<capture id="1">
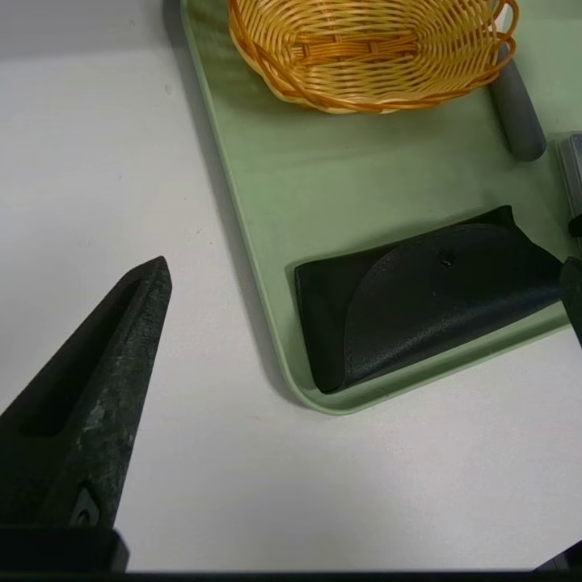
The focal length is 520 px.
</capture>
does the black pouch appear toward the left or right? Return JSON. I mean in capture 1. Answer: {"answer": "right"}
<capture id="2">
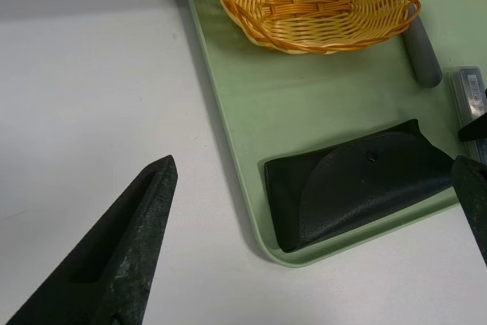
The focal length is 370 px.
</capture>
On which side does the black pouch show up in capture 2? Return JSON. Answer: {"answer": "right"}
